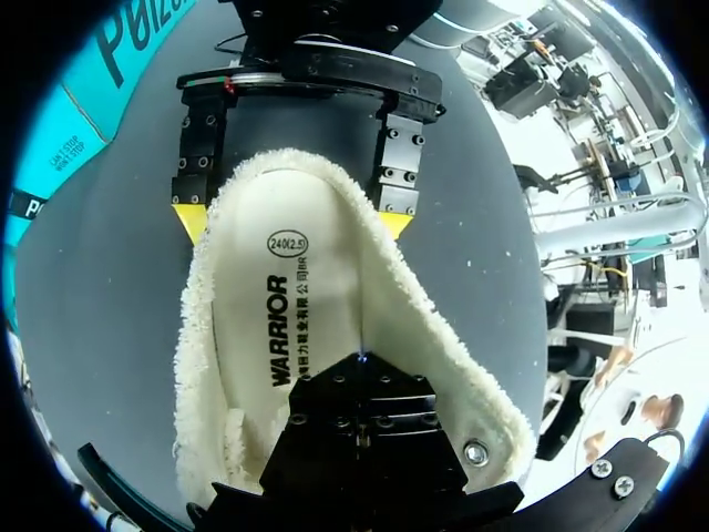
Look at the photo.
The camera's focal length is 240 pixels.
Tell me the distance between the camera and the white printed insole at (283,316).
A: 4.9 cm
B: 35.8 cm
C: 9.5 cm
D: 18.4 cm
C
Can you tell if point (432,354) is more than 10 cm away from the camera?
A: No
B: Yes
A
Looking at this photo, is point (326,147) farther from the camera than point (289,262)?
A: Yes
B: No
A
Please report the distance between the lens and point (306,81).
A: 3.5 cm
B: 7.6 cm
B
What distance is point (451,180) from the camera at?
A: 16.8 cm
B: 38.9 cm
C: 25.5 cm
A
I want to know how far point (402,407) is from the camera.
A: 6.7 cm
B: 23.5 cm
C: 12.5 cm
A
Between point (289,262) and the white printed insole at (283,316), how far is it?
A: 2.3 cm
B: 3.5 cm
A
